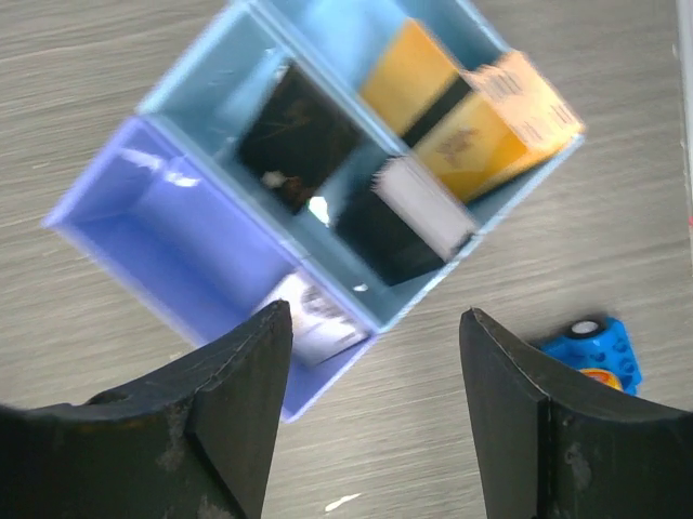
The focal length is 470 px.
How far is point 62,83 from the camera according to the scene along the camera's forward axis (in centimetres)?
31.5

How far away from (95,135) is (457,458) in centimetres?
34.1

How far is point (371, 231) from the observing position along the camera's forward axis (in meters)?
0.277

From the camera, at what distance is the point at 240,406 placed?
0.096m

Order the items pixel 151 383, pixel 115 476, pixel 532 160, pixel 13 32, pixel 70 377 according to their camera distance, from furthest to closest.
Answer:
pixel 70 377 > pixel 13 32 > pixel 532 160 > pixel 151 383 > pixel 115 476

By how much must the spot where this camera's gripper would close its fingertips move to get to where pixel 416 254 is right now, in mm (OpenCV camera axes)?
(30, -20, 108)

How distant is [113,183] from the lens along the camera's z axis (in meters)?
0.268

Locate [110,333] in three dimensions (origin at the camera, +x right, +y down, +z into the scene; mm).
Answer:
(-165, 52, 341)

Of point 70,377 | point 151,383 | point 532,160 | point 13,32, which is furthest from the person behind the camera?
point 70,377

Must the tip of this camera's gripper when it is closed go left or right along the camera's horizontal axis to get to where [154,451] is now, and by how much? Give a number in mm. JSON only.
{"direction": "left", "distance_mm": 33}

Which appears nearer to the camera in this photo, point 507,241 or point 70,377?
point 507,241

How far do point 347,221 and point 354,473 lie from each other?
0.194m

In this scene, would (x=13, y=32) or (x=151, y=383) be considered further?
(x=13, y=32)

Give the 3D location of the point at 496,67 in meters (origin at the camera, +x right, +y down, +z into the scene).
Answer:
(0.074, -0.095, 0.225)

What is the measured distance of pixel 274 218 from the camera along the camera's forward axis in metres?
0.261

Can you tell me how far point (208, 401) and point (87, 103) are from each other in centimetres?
30.4

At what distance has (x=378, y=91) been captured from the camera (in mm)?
269

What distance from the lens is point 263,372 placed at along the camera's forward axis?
0.374ft

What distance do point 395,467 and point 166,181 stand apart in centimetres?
26.3

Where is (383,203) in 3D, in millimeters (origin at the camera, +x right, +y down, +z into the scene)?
(20, -29, 239)

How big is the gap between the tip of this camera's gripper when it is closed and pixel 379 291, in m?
0.169

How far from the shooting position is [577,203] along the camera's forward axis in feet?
1.021

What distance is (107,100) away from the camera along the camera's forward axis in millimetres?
315

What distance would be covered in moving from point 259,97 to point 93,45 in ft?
0.358

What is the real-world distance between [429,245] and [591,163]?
0.502 feet

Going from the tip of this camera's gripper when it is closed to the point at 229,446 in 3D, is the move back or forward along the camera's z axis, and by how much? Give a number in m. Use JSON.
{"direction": "back", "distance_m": 0.059}

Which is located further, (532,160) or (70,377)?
(70,377)
